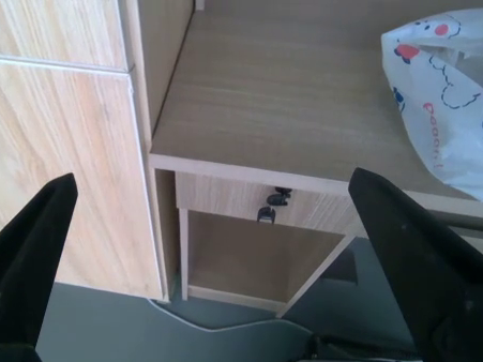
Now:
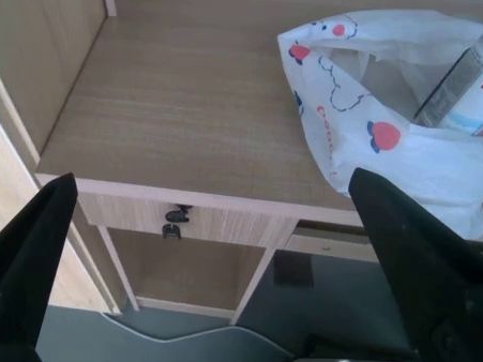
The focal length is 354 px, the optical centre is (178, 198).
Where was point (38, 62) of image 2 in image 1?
[159, 49]
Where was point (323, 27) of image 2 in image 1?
[427, 26]
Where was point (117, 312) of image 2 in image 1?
[166, 300]
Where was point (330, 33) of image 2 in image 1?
[432, 33]
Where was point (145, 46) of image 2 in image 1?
[235, 39]
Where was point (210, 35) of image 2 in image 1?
[296, 31]
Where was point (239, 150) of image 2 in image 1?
[340, 139]
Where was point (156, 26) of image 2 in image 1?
[243, 21]
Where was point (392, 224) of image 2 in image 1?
on the gripper
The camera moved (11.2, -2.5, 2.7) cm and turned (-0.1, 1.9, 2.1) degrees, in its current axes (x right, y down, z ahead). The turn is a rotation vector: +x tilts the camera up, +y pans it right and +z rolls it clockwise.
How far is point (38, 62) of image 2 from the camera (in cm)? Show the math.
In image 1: (159, 49)
Lens distortion: small
Corrected for the turn = (159, 49) rotated by (0.1, -1.9, -2.1) degrees = (142, 49)
Disparity in x = 142 - 38 = 104 px
Pixels from centre = 142 - 178 = -36 px
Depth = (focal length · move right - pixels from centre · move ahead) / disparity = (354 · 11.2 - (-36) · 2.7) / 104 = (3964.8 - (-97.2)) / 104 = 4062 / 104 = 39.1 cm
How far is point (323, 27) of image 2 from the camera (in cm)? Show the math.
In image 1: (427, 26)
Lens distortion: small
Corrected for the turn = (427, 26) rotated by (0.1, -1.9, -2.1) degrees = (404, 20)
Disparity in x = 404 - 323 = 81 px
Pixels from centre = 404 - 178 = 226 px
Depth = (focal length · move right - pixels from centre · move ahead) / disparity = (354 · 11.2 - 226 · 2.7) / 81 = (3964.8 - 610.2) / 81 = 3354.6 / 81 = 41.4 cm
